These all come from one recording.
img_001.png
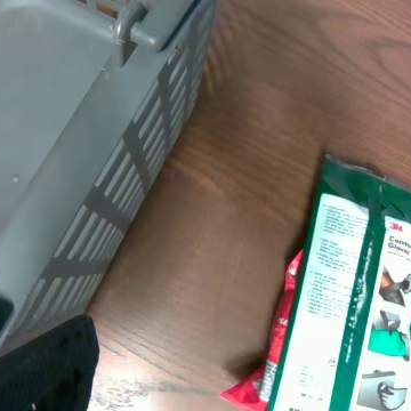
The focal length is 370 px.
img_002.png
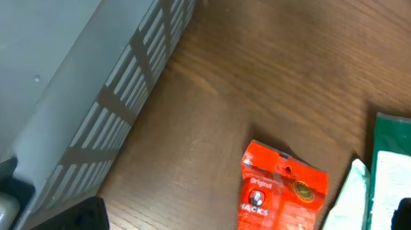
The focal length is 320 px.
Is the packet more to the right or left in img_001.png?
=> right
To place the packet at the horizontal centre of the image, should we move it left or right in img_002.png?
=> left
